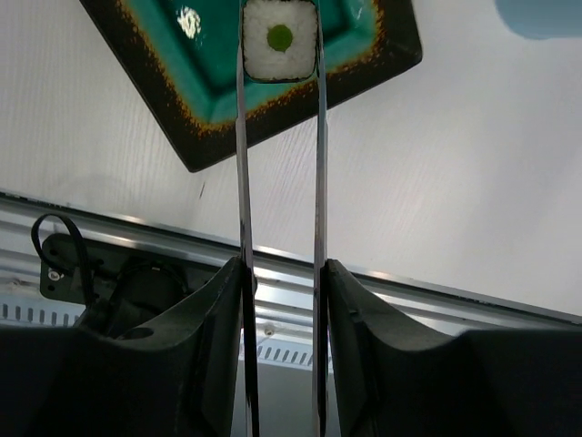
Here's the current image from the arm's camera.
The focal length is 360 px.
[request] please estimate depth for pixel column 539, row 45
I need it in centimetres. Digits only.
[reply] 30.0
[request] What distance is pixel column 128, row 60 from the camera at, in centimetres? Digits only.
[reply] 24.9
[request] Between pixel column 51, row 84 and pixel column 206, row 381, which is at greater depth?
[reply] pixel column 51, row 84
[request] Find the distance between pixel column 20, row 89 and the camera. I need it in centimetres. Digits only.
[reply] 26.7
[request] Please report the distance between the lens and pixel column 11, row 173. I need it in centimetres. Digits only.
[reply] 29.3
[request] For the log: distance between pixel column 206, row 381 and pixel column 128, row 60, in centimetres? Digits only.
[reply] 24.9
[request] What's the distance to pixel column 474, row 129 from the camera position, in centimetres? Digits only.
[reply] 32.6
